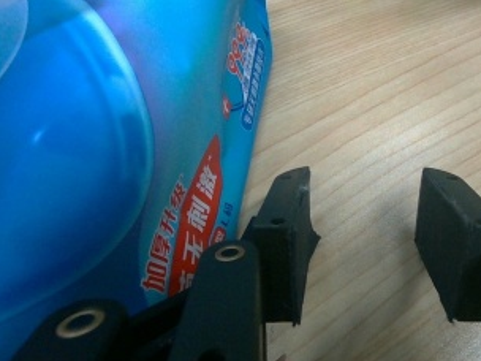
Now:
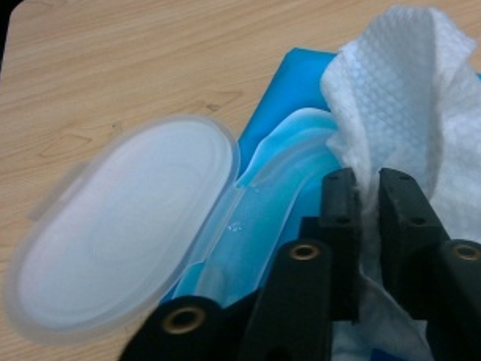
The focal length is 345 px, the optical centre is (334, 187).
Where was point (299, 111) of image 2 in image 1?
out of view
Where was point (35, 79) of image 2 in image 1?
out of view
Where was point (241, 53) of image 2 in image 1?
out of view
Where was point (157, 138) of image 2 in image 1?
out of view
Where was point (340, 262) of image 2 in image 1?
on the gripper
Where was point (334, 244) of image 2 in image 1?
on the gripper
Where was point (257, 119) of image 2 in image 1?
out of view
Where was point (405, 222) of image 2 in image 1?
on the gripper
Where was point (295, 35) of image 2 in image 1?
out of view
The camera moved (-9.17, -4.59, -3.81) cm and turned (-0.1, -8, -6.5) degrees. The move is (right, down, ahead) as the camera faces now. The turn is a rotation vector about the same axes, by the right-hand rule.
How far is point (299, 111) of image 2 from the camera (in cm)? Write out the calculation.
In image 1: out of view, so can't triangulate
Depth by eye ≈ 12.6 cm
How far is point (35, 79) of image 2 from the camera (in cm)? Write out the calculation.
In image 1: out of view, so can't triangulate
Depth by eye ≈ 25.2 cm
